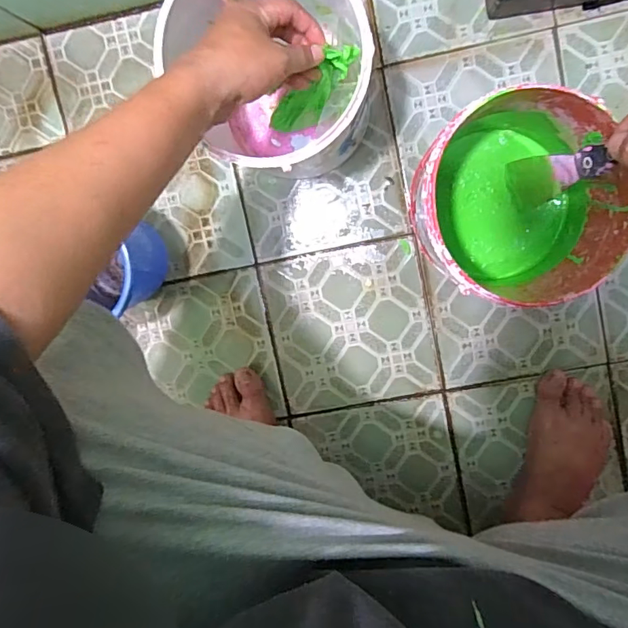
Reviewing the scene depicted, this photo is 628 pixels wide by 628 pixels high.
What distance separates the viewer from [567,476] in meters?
0.563

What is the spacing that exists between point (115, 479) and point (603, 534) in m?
0.334

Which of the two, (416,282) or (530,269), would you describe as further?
(416,282)

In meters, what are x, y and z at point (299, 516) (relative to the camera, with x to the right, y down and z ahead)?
(-0.008, 0.132, 0.329)

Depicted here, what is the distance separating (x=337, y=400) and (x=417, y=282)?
18.8cm

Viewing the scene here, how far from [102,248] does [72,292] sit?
0.030m

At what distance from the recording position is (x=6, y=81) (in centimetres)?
62.7

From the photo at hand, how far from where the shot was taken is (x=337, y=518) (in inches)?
13.42

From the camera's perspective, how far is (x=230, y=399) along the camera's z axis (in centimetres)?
64.3

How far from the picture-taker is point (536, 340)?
586 mm

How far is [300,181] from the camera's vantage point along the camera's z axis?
0.592 m

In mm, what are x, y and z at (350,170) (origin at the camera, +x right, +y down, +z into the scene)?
(47, -178, 580)

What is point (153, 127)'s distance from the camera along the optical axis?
0.986 ft

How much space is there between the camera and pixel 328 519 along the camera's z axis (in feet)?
1.098

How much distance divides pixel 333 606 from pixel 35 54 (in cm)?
69.5

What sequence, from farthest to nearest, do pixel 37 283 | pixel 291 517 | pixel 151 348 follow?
1. pixel 151 348
2. pixel 291 517
3. pixel 37 283

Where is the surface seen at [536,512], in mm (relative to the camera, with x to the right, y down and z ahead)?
(265, 233, 569)

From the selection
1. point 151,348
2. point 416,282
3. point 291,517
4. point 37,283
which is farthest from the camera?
point 151,348

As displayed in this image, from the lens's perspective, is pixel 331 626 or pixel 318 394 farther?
pixel 318 394

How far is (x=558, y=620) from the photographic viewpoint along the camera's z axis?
28.3 centimetres

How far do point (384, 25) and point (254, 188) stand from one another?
252 millimetres

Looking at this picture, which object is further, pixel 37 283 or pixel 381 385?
pixel 381 385

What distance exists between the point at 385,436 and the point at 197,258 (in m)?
0.339
